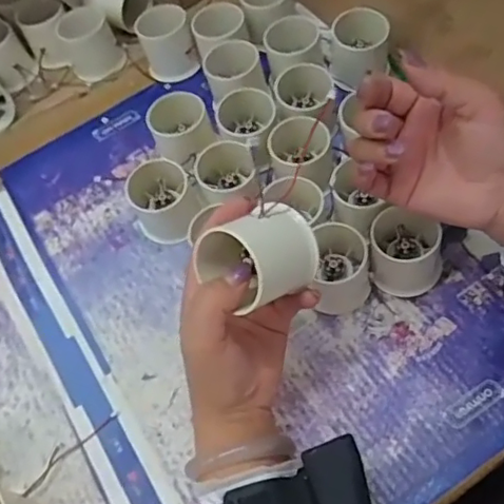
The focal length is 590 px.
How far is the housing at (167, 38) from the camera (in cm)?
58.6
